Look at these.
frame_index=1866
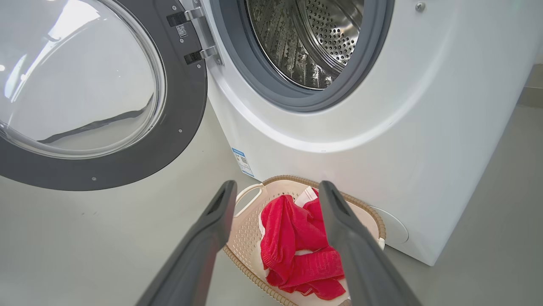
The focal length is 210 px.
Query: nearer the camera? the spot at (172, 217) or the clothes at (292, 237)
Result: The clothes at (292, 237).
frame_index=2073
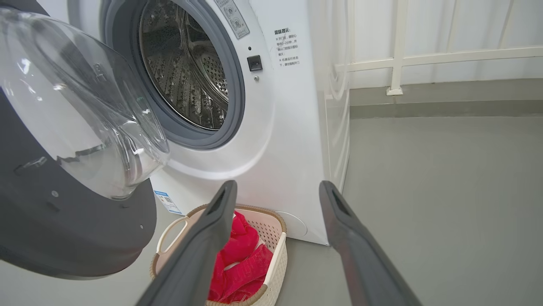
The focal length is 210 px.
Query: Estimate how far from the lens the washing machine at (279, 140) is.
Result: 392 mm.
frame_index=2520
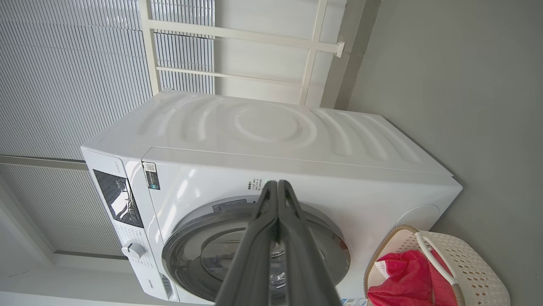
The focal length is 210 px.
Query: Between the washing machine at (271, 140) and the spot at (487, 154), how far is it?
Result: 479 mm.
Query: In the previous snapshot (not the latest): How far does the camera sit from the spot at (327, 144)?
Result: 423 mm.
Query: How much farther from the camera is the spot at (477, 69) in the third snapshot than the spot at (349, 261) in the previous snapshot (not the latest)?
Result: 394 mm.
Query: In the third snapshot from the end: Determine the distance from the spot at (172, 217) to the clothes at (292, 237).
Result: 518 mm.
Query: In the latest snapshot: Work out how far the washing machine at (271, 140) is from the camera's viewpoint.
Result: 510 mm.
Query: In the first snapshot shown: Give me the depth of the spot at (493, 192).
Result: 519 mm.
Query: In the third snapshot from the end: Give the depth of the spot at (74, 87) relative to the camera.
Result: 379 mm.
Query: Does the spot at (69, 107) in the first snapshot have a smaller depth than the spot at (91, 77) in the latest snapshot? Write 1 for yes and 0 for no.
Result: 1
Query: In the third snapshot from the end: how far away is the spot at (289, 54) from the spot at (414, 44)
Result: 513 mm.
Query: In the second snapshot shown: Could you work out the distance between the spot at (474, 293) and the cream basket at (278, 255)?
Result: 415 mm.
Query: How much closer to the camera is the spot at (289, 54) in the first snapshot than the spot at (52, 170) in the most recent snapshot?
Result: 872 mm.
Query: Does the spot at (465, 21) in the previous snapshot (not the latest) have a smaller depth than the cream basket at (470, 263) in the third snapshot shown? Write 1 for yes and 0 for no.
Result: 0
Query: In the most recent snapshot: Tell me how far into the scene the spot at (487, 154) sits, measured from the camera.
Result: 437 mm.
